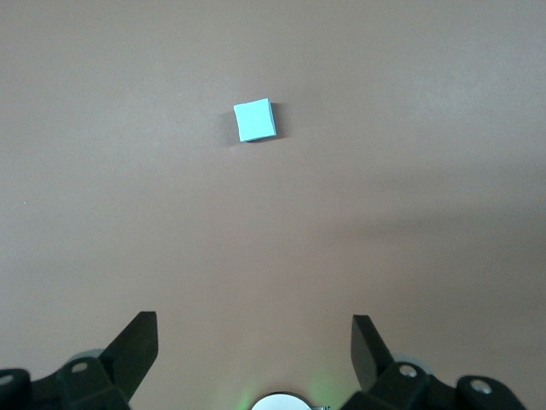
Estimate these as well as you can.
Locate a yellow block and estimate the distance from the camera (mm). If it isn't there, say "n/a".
n/a

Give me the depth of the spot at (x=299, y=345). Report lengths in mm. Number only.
682

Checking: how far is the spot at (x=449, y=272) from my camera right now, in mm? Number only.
639

